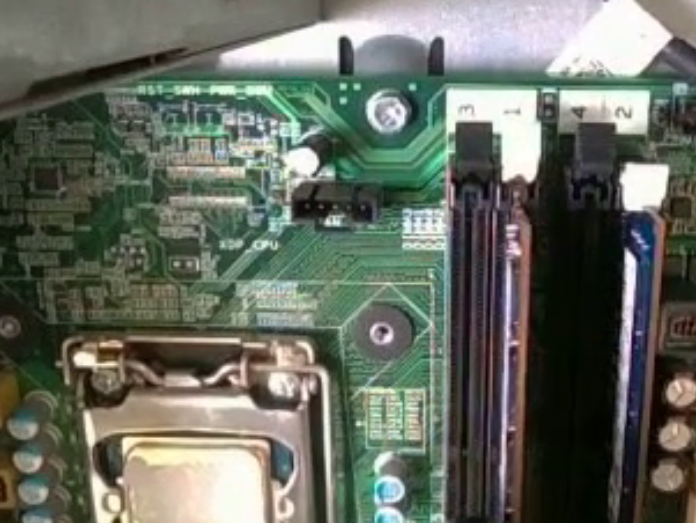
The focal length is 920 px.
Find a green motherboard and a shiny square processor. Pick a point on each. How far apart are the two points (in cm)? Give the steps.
Green motherboard: at (142, 209), depth ≈ 17.5 cm
Shiny square processor: at (197, 494), depth ≈ 18.7 cm
Offset in the image plane ≈ 5.8 cm
Depth offset = 18.7 − 17.5 = 1.2 cm
Total distance = √(offset in the image plane² + depth offset²) = √(5.8² + 1.2²) = 5.9 cm
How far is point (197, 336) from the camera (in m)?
0.180
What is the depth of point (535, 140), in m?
0.159
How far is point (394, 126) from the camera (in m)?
0.168
